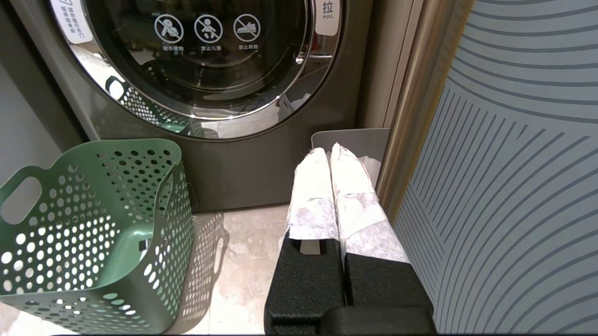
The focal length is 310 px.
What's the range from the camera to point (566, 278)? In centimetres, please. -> About 24.5 centimetres.
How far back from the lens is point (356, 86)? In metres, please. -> About 0.761 metres.
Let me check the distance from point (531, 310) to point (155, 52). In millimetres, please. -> About 710 millimetres.
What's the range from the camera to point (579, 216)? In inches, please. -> About 8.9 inches.
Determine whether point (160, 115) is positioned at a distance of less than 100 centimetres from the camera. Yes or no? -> Yes.
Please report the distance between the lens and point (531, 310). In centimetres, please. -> About 28.4 centimetres.
